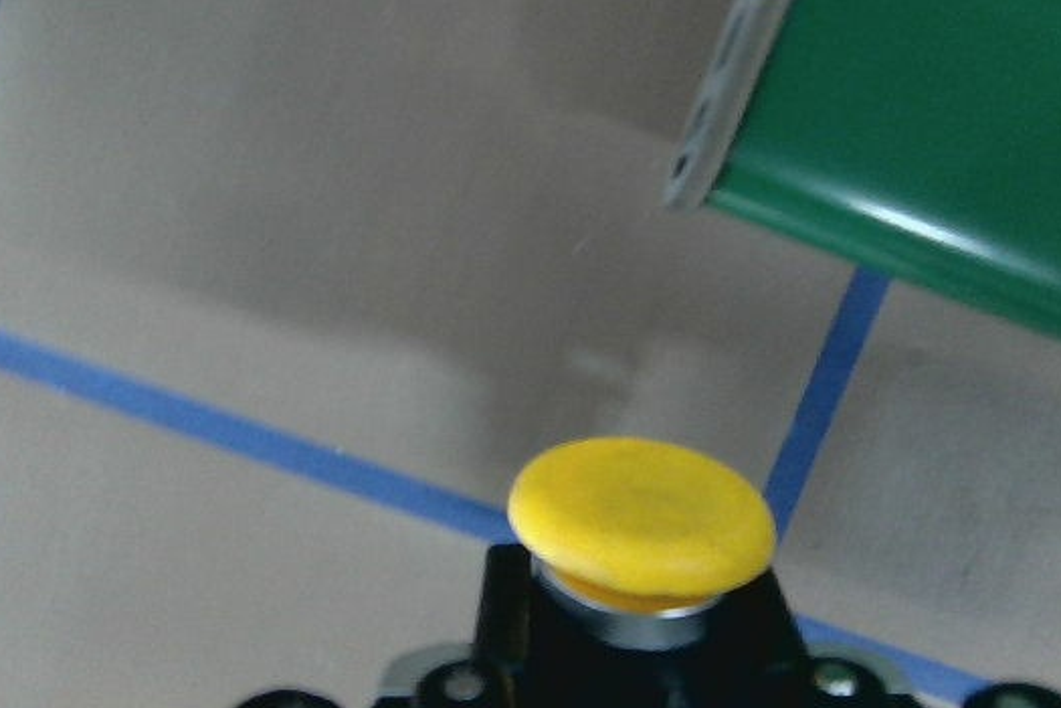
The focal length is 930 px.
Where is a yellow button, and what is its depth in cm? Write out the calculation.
Location: (647, 526)
Endpoints: (512, 524), (773, 524)
Size in pixels = 773 - 512 = 261 px
True size ≈ 4.0 cm
Distance = focal length * true size / size in pixels = 930 * 4.0 / 261 = 14.3 cm
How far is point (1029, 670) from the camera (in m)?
0.263
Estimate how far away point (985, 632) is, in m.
0.261
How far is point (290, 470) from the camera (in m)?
0.248
